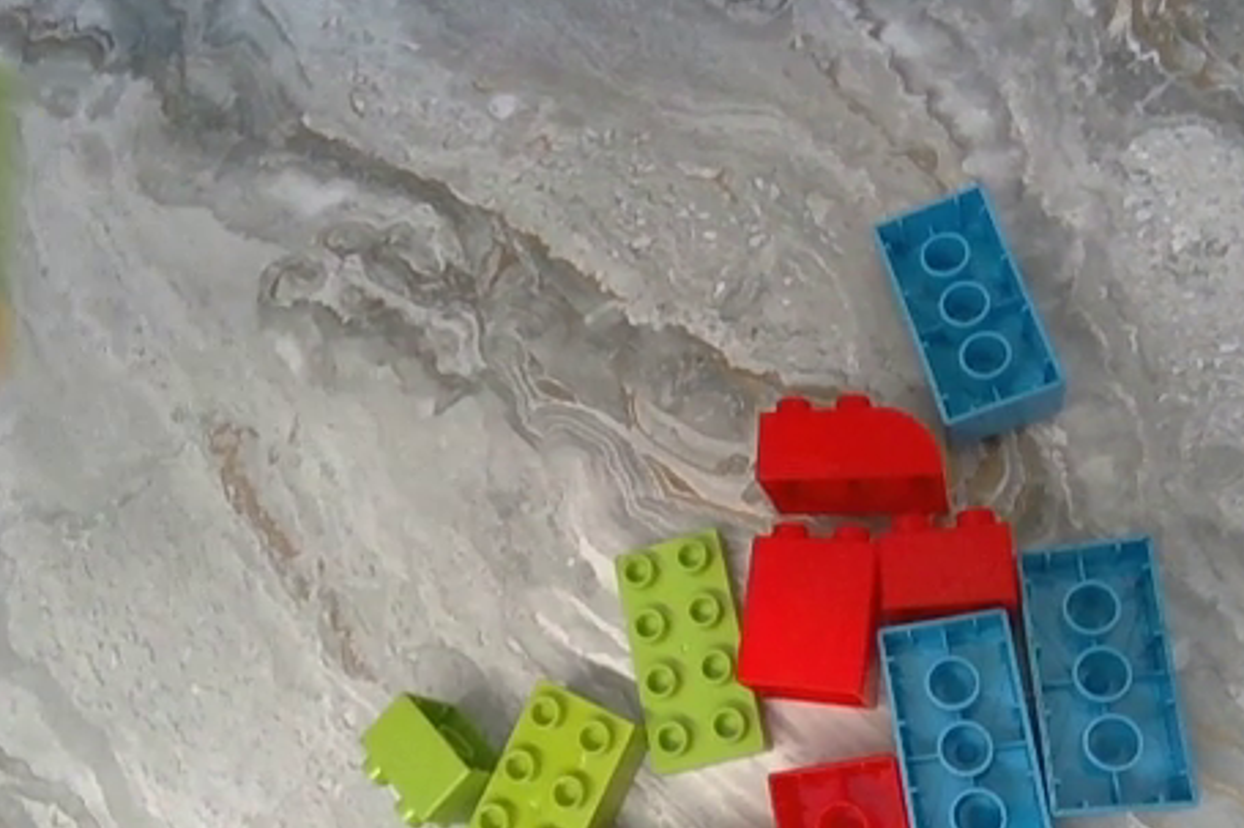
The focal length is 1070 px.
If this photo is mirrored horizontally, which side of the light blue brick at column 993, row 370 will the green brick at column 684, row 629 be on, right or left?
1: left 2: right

2: right

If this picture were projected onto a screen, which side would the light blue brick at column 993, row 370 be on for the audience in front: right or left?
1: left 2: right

2: right

